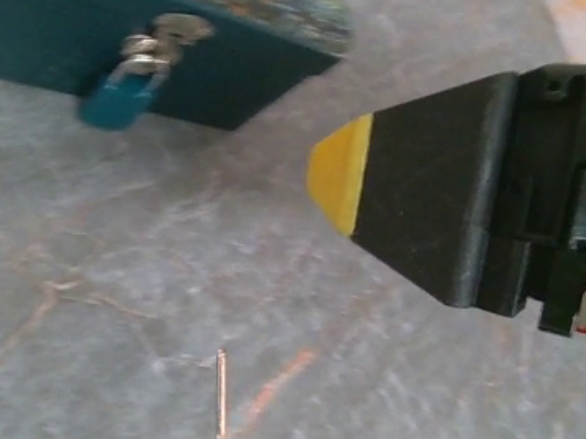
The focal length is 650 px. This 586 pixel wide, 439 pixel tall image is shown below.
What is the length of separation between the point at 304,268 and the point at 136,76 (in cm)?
13.1

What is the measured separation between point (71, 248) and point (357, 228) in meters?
0.12

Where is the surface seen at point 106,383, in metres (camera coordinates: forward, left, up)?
(0.234, 0.070, -0.062)

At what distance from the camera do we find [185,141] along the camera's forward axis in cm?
30.7

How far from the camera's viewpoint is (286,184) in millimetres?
348

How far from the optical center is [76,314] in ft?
0.77

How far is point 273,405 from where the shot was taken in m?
0.29

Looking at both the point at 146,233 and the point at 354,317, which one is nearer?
the point at 146,233

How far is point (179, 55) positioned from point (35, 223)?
87 mm

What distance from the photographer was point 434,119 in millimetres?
174

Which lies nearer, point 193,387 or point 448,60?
point 193,387

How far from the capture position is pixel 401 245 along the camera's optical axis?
7.02 inches

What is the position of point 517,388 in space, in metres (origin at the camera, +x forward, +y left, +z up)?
(0.439, -0.146, -0.111)

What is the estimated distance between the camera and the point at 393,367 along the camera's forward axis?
14.07 inches

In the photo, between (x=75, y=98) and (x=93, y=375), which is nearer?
(x=93, y=375)

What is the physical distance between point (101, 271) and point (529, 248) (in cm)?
15.6

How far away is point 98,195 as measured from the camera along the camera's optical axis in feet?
0.86
